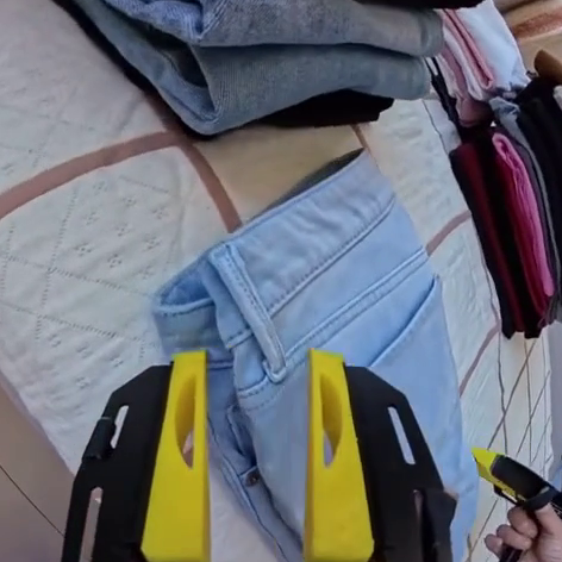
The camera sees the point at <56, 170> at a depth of 7.1 inches.
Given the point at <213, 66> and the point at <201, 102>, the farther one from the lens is the point at <201, 102>.
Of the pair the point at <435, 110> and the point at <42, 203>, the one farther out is the point at <435, 110>.
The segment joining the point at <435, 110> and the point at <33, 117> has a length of 23.8 inches.
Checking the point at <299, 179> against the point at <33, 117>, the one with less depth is the point at <33, 117>.
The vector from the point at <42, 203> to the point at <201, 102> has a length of 4.6 inches.
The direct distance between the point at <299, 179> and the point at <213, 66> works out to 5.6 inches.
